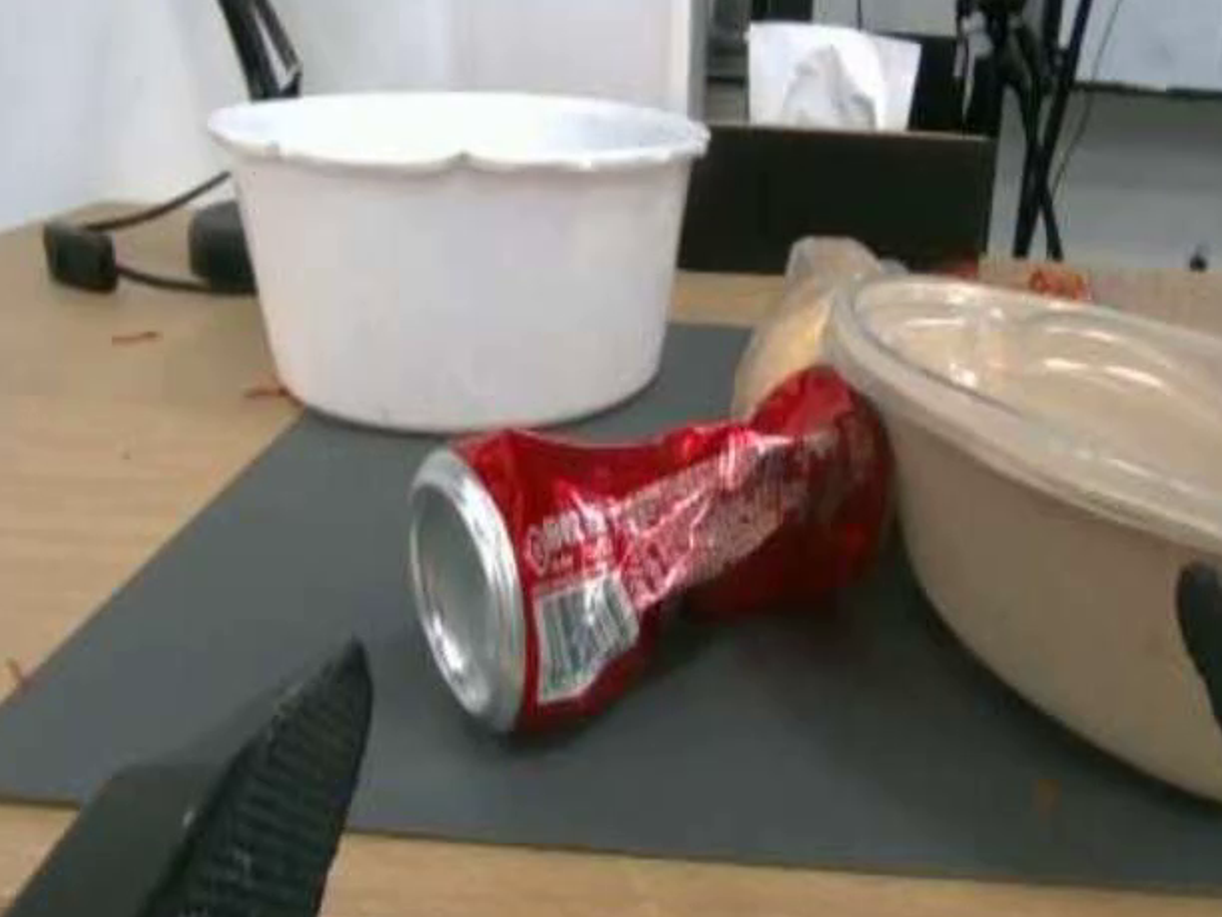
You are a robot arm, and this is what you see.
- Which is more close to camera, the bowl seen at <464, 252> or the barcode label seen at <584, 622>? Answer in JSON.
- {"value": "barcode label"}
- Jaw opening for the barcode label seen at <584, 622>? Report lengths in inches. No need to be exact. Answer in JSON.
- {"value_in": 1}
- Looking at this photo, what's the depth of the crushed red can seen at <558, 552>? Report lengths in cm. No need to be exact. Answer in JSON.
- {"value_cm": 24}
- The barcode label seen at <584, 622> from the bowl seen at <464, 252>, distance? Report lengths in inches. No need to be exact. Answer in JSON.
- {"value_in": 7}
